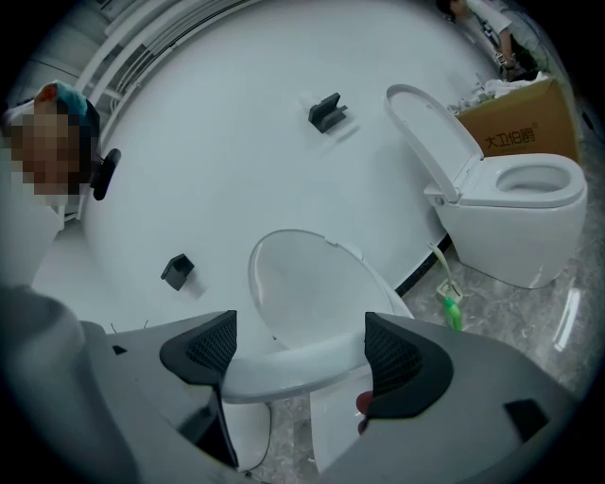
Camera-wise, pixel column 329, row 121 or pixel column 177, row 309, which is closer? Pixel column 329, row 121 sits closer.
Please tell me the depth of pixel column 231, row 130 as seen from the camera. Pixel column 231, row 130 sits about 0.549m away.
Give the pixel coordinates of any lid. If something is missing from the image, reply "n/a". column 312, row 293
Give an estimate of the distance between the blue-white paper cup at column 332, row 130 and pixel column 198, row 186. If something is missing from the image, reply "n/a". n/a
